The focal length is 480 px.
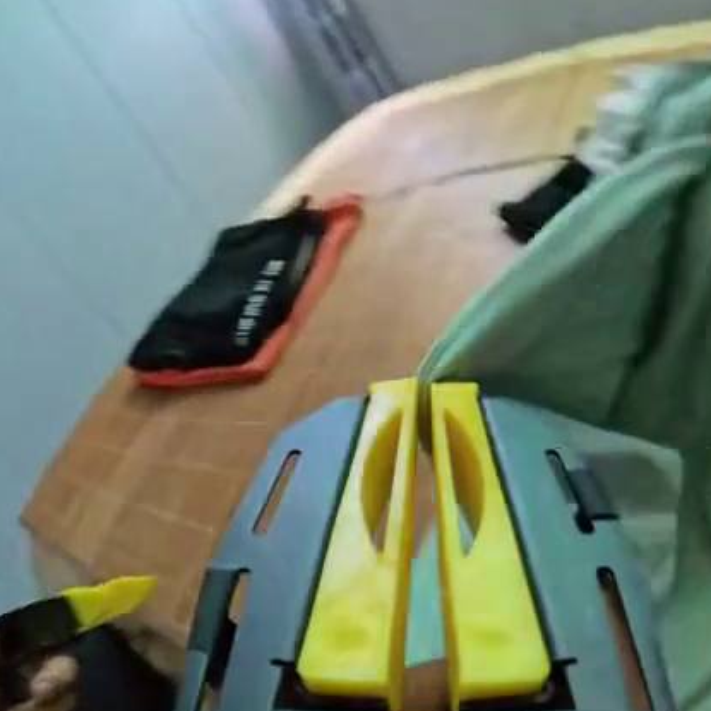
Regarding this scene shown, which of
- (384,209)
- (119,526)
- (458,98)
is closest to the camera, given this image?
(119,526)

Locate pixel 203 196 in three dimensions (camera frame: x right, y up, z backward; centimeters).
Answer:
(-59.7, 61.4, -179.8)

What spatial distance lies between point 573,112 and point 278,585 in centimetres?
100.5

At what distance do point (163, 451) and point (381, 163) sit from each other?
30.88 inches

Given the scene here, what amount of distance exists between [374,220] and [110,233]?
110.4 cm

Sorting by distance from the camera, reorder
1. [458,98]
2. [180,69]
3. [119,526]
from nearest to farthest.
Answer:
[119,526] < [458,98] < [180,69]

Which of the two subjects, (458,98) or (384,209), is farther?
(458,98)

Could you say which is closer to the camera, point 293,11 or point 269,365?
point 269,365

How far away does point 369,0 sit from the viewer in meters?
2.005

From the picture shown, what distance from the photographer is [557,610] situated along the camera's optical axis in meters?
0.060

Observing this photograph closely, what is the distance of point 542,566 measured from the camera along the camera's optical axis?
6.7 centimetres

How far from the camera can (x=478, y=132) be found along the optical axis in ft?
3.107

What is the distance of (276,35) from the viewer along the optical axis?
2101 mm

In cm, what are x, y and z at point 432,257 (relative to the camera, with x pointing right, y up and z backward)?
(10.2, 13.4, -64.6)

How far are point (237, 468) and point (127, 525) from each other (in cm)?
19.7

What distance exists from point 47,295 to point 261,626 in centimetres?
160.6

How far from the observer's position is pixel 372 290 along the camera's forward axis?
66.2 centimetres

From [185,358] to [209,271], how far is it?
214mm

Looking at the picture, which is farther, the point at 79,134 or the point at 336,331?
the point at 79,134

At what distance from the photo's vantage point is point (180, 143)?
1.735m

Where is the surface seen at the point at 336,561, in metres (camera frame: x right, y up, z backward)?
(-0.004, -0.033, -0.074)

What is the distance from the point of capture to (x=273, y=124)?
207.1cm

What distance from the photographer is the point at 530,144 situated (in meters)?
0.785
